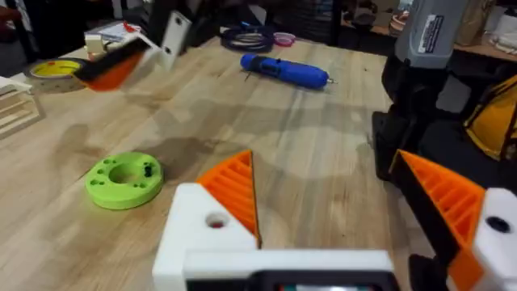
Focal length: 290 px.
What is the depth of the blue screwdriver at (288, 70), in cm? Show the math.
Real size ~ 22.7 cm
Endpoints: (241, 59), (335, 82)
Size in the image = sqrt((335 - 241)**2 + (82 - 59)**2) = 97 px
Distance from the camera = focal length * real size / size in the image = 290 * 22.7 / 97 = 67.9 cm
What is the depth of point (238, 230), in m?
0.12
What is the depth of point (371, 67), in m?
0.79
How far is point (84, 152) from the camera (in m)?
0.42
